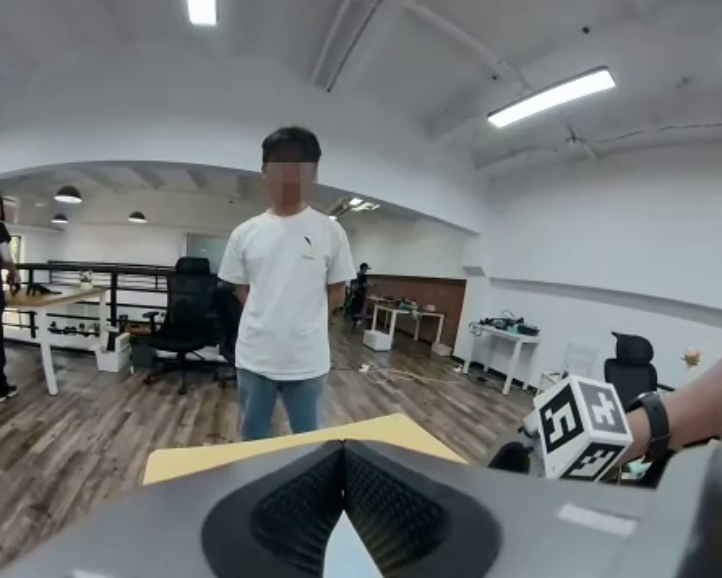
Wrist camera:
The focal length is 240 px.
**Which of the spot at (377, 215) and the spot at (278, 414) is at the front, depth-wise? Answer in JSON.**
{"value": "spot at (278, 414)"}

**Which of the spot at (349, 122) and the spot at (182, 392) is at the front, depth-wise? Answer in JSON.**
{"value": "spot at (182, 392)"}

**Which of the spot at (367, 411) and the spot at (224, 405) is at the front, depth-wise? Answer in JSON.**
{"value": "spot at (224, 405)"}

